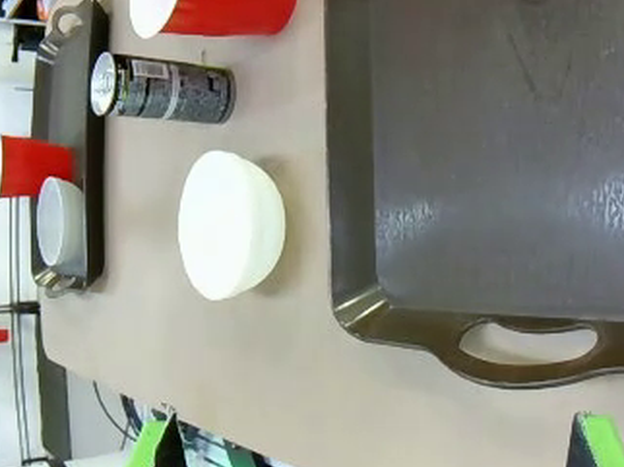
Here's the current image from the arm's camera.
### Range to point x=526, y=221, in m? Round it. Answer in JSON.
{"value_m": 0.36}

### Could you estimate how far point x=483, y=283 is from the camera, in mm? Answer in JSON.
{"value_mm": 381}

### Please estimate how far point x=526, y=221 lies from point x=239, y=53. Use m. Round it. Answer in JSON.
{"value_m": 0.34}

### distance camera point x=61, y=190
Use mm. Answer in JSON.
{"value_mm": 833}

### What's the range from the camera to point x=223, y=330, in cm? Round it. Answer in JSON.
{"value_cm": 62}

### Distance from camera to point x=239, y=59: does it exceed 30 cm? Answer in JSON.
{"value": true}

